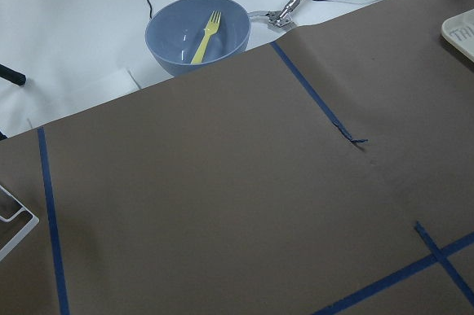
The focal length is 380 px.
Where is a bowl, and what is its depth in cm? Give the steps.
Location: (174, 30)
Endpoints: (149, 48), (246, 12)
Size in pixels = sqrt((246 - 149)^2 + (48 - 12)^2) = 103 px
Real size ≈ 19.9 cm
Depth = focal length * real size / size in pixels = 380 * 19.9 / 103 = 73.4 cm
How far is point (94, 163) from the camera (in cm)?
52.3
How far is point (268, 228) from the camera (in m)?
0.44
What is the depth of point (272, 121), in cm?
53.8
